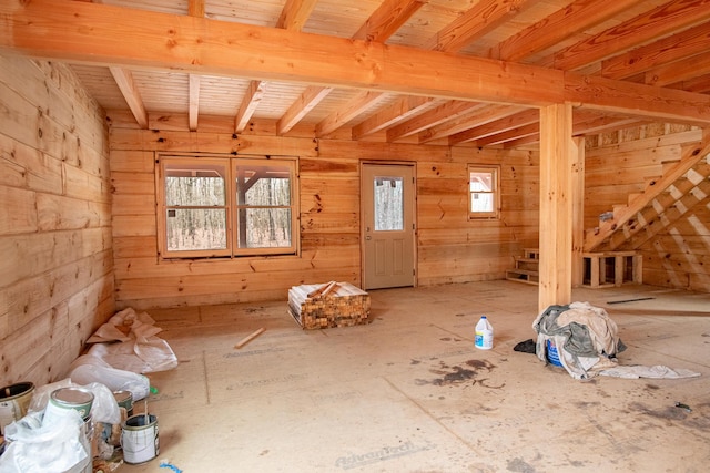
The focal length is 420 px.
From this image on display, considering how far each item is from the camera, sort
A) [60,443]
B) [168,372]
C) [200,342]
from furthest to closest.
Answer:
1. [200,342]
2. [168,372]
3. [60,443]

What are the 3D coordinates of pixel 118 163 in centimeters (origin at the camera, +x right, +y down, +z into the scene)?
(-289, -89, 511)

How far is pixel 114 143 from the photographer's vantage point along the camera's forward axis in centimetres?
509

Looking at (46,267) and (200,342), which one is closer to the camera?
(46,267)

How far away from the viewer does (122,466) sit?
1.94m

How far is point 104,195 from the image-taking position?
15.6ft

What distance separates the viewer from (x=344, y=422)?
2340 mm

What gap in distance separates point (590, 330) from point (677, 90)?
9.29 feet

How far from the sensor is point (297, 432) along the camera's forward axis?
224 centimetres

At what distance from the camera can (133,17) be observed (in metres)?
2.35

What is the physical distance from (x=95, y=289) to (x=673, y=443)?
15.4 feet

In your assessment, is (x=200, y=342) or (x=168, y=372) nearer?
(x=168, y=372)

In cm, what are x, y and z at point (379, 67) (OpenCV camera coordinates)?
(17, -118, 290)

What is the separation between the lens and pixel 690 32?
3105mm

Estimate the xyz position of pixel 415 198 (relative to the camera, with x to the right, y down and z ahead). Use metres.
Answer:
(0.97, -0.60, 6.68)

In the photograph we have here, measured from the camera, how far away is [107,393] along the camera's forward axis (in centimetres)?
211

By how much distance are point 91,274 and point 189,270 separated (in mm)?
1499

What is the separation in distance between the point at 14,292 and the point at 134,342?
166 cm

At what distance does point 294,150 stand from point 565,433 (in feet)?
15.6

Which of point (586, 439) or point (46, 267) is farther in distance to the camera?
point (46, 267)

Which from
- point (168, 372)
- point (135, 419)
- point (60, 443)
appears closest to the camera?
point (60, 443)

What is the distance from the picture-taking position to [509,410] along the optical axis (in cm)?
246

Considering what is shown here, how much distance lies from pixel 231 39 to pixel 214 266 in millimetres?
3576
